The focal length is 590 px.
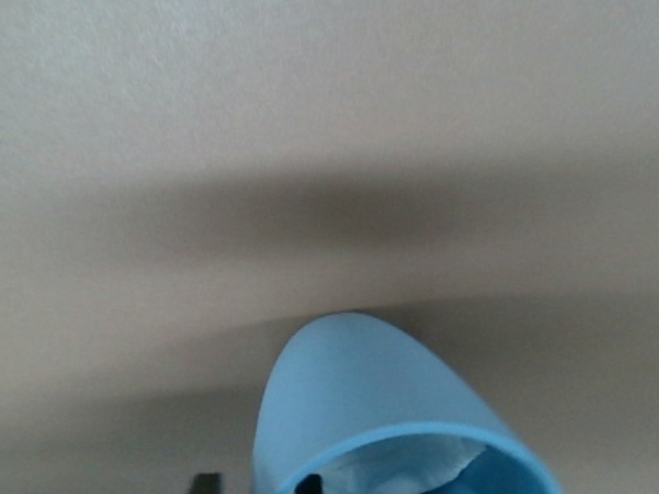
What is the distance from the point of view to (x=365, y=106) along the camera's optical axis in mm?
209

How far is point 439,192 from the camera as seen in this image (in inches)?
8.66

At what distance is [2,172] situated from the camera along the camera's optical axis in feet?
0.647

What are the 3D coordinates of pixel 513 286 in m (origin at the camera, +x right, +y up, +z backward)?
(0.072, -0.016, -0.233)

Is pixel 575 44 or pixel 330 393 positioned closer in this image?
pixel 330 393

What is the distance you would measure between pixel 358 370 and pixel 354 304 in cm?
6.5

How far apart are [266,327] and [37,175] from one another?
0.099 metres

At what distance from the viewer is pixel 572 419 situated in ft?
0.826

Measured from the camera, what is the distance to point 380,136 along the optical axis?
21.2cm

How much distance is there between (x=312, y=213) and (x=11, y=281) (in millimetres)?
113

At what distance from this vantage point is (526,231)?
0.229m

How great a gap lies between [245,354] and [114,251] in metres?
0.063

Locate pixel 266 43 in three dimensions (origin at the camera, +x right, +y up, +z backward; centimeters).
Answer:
(-2.1, 6.8, -19.9)

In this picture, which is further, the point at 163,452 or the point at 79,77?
the point at 163,452

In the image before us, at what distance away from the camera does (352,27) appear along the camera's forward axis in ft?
0.661

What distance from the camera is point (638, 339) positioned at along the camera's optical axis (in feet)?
0.808

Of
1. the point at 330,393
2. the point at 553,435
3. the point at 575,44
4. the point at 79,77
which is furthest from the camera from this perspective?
the point at 553,435

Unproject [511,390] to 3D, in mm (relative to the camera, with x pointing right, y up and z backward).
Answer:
(75, -60, -244)

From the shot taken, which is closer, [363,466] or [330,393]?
[330,393]

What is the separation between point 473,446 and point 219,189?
124 millimetres

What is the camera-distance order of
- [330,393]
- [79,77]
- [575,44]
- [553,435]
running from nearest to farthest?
1. [330,393]
2. [79,77]
3. [575,44]
4. [553,435]

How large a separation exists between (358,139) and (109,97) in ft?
0.284

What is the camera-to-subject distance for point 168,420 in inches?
9.02
